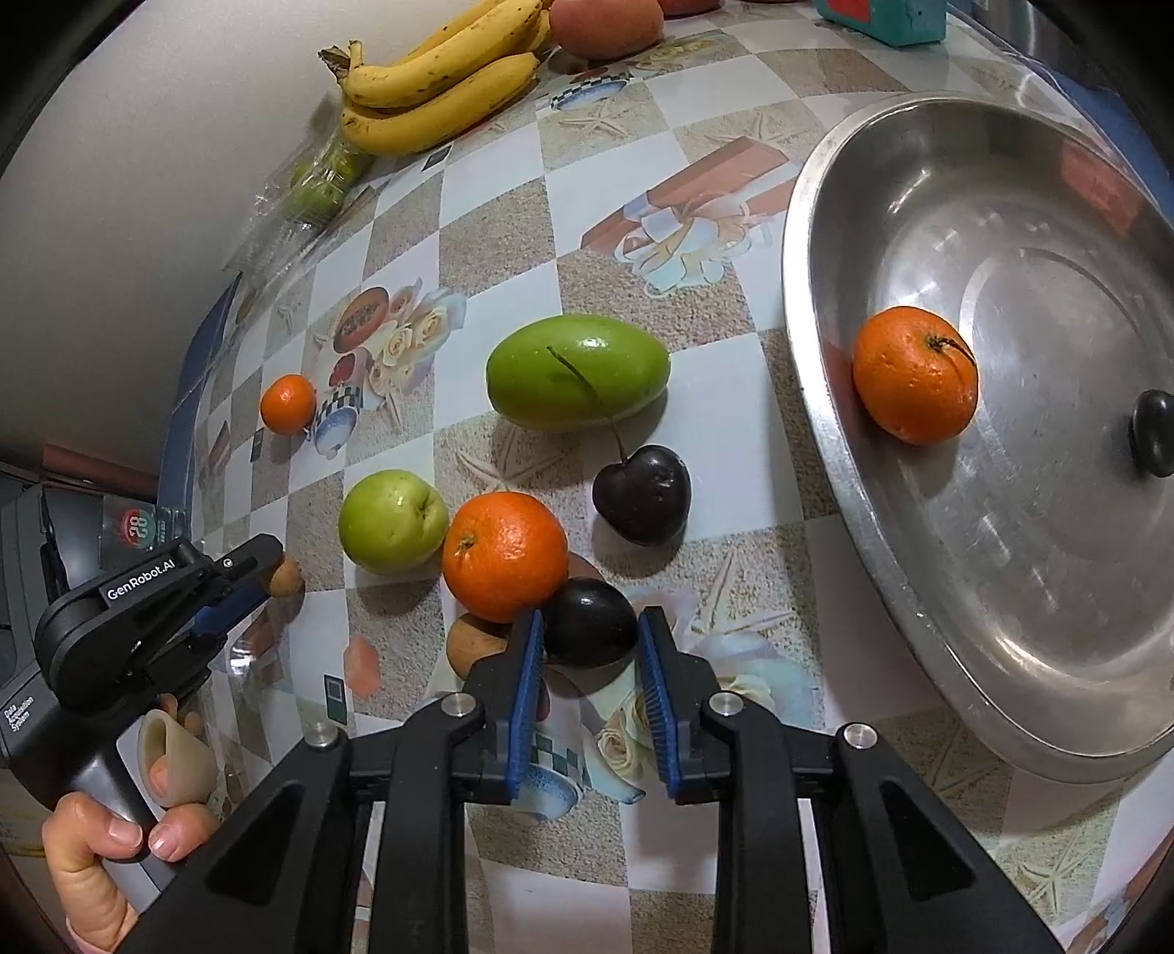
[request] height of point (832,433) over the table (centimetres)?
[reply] 3.1 centimetres
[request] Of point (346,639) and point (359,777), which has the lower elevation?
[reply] point (346,639)
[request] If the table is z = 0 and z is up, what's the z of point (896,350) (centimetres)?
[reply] 2.9 centimetres
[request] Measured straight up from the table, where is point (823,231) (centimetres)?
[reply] 2.7 centimetres
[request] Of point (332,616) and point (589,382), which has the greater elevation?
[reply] point (589,382)
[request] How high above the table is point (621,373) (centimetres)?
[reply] 2.4 centimetres
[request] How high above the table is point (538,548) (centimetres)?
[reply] 2.3 centimetres
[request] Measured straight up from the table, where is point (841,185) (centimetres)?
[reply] 2.6 centimetres
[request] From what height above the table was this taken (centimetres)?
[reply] 12.9 centimetres
